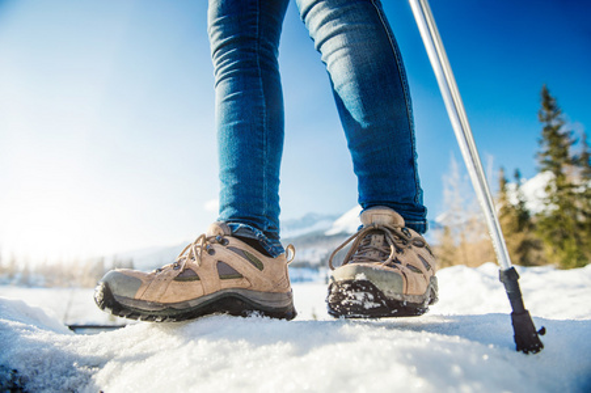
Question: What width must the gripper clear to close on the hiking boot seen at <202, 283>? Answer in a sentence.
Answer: It's about 10.8 centimetres across.

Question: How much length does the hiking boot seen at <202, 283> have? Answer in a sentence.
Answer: It's 26.4 centimetres long.

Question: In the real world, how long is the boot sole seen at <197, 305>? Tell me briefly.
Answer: Looks like 26.9 centimetres.

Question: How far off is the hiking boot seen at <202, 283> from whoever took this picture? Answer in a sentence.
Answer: The camera is 49.2 centimetres from the hiking boot seen at <202, 283>.

